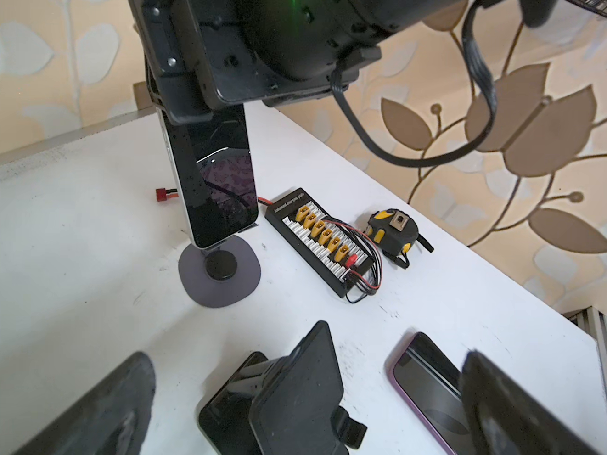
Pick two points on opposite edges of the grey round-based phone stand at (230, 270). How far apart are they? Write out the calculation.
Real size: about 8.2 cm
Opposite edges: (181, 281), (259, 264)
Size in pixels = sqrt((259 - 181)^2 + (281 - 264)^2) = 80 px
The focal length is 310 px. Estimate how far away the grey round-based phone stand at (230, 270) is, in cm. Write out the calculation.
Distance = focal length * real size / size in pixels = 310 * 8.2 / 80 = 31.8 cm
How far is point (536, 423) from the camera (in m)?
0.065
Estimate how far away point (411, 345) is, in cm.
33.4
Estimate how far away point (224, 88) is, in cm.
13.4
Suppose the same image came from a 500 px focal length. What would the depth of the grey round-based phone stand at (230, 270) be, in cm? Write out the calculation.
Distance = focal length * real size / size in pixels = 500 * 8.2 / 80 = 51.2 cm
